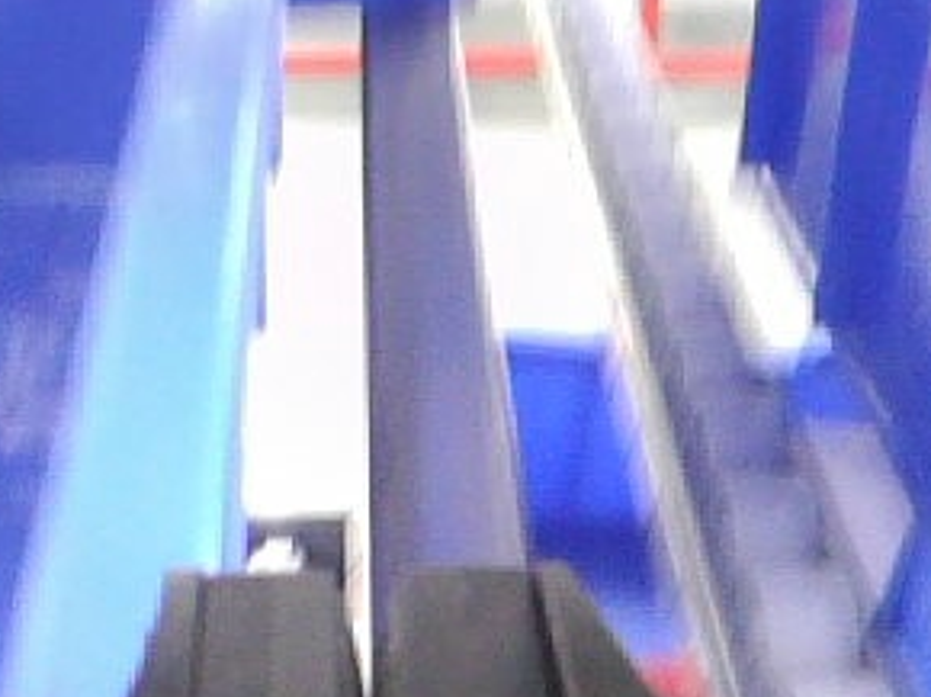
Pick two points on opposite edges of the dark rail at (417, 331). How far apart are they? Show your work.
True size ~ 3.7 cm
Opposite edges: (367, 333), (496, 330)
Apparent size = sqrt((496 - 367)**2 + (333 - 330)**2) = 129 px
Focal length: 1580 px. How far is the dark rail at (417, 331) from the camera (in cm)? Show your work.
Depth = focal length * true size / apparent size = 1580 * 3.7 / 129 = 45.3 cm
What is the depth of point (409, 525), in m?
0.38
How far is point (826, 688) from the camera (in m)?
0.39
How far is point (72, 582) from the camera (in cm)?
16.4
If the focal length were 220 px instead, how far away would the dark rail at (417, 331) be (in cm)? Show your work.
Depth = focal length * true size / apparent size = 220 * 3.7 / 129 = 6.3 cm
